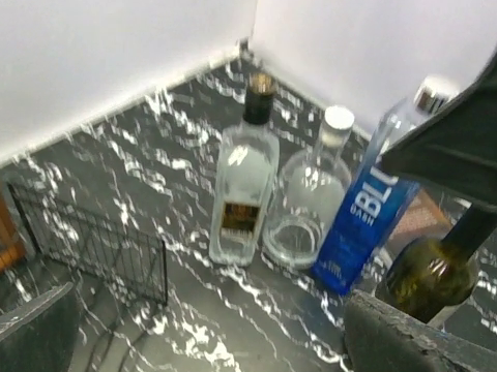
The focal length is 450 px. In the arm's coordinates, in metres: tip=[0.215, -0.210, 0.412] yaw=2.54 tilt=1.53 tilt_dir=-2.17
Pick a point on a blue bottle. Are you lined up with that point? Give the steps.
Blue bottle: at (380, 194)
Where the gripper would land if lowered vertically: below the picture
Gap right in the picture ≈ 0.198 m
Gap up in the picture ≈ 0.252 m
Picture right, in the arm's axes = (cos(yaw), sin(yaw)) = (cos(2.54), sin(2.54)) = (-0.824, 0.566)
Picture up, in the arm's axes = (-sin(yaw), cos(yaw)) = (-0.566, -0.824)
Move = gap right × picture right + gap up × picture up = 0.198 × (-0.824, 0.566) + 0.252 × (-0.566, -0.824) = (-0.306, -0.096) m
Target = tip + move = (0.215, -0.210) + (-0.306, -0.096) = (-0.091, -0.306) m
Length of the move = √((-0.306)² + (-0.096)²) = 0.321 m
Lined up (within 0.02 m)? 0.321 ≥ 0.02, so no
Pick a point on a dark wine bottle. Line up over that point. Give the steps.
Dark wine bottle: at (429, 282)
Where the gripper would land if lowered vertically: below the picture
Gap right in the picture ≈ 0.221 m
Gap up in the picture ≈ 0.146 m
Picture right, in the arm's axes = (cos(yaw), sin(yaw)) = (cos(2.54), sin(2.54)) = (-0.824, 0.566)
Picture up, in the arm's axes = (-sin(yaw), cos(yaw)) = (-0.566, -0.824)
Move = gap right × picture right + gap up × picture up = 0.221 × (-0.824, 0.566) + 0.146 × (-0.566, -0.824) = (-0.265, 0.005) m
Target = tip + move = (0.215, -0.210) + (-0.265, 0.005) = (-0.050, -0.205) m
Length of the move = √((-0.265)² + 0.005²) = 0.265 m
Lined up already (within 0.02 m)? 0.265 ≥ 0.02, so no
